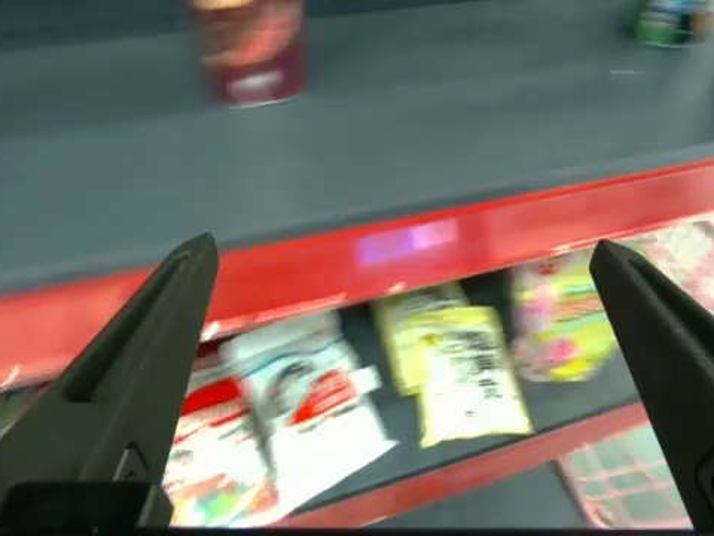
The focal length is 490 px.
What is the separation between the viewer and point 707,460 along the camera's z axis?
0.268ft

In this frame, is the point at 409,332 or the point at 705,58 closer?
the point at 705,58

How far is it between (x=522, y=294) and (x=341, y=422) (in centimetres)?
26.5

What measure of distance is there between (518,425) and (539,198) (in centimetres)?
41.8

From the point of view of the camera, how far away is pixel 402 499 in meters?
0.585

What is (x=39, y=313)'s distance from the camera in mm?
227

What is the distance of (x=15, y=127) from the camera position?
0.335 m

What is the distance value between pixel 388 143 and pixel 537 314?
367 mm

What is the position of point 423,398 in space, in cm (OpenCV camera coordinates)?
(8.4, 16.7, 62.0)

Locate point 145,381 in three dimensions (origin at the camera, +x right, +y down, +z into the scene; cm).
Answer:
(-3.8, 2.0, 8.7)

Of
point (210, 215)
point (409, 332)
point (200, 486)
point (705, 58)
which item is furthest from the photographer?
point (409, 332)

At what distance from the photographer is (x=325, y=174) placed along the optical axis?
282 millimetres

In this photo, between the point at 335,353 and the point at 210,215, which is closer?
the point at 210,215

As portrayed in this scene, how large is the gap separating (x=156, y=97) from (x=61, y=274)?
0.182 m

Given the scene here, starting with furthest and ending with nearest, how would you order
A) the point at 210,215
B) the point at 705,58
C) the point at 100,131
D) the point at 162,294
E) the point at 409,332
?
the point at 409,332 > the point at 705,58 > the point at 100,131 > the point at 210,215 > the point at 162,294

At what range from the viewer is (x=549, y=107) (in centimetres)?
33.7

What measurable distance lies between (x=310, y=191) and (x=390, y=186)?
0.044 meters

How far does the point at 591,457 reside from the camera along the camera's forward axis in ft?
3.423

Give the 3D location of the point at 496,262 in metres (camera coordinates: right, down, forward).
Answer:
(0.079, -0.003, 0.276)

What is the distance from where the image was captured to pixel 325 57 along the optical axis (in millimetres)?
406

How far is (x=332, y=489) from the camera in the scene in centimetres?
56.0

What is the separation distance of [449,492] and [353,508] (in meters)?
0.128

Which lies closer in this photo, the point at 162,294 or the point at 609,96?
the point at 162,294
